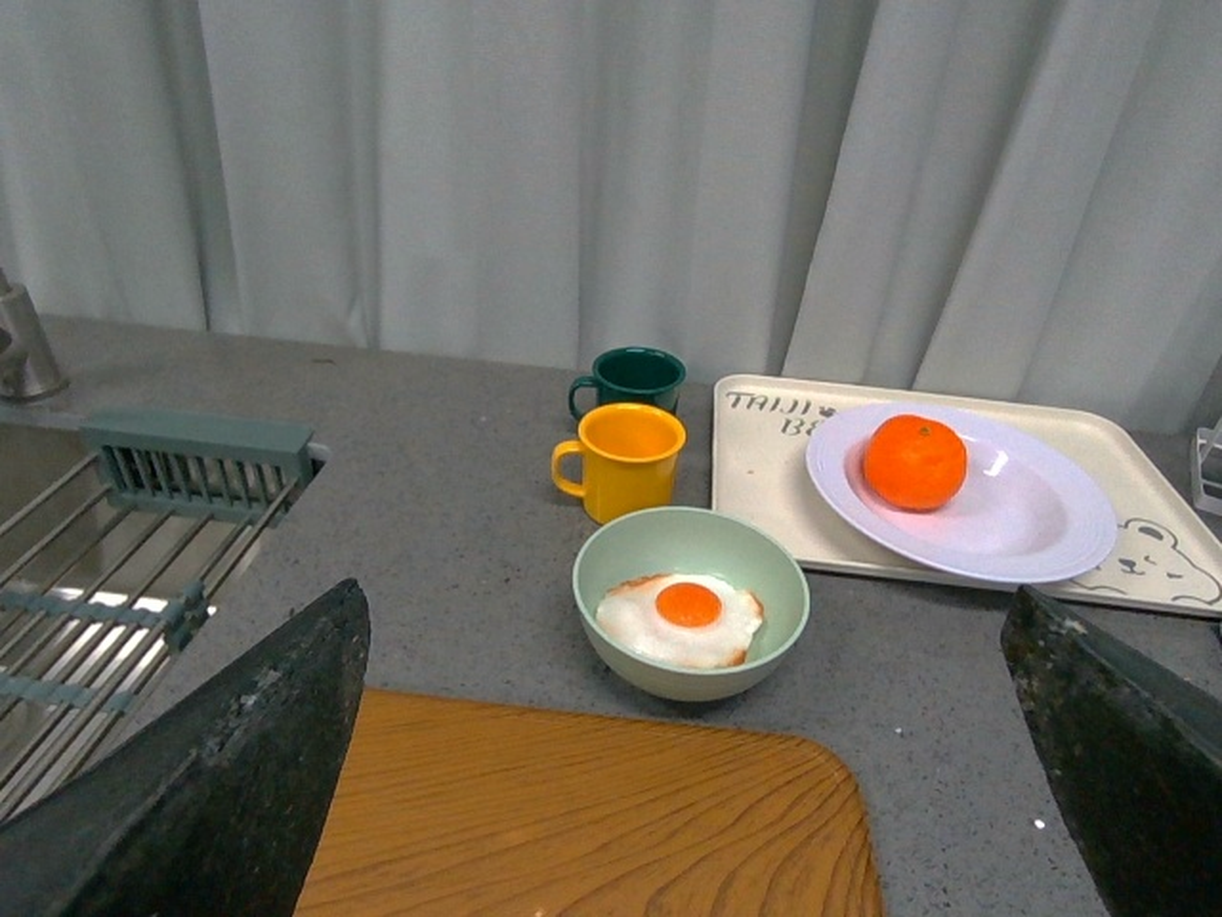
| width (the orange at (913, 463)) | 2.9 in |
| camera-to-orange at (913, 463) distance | 21.8 in |
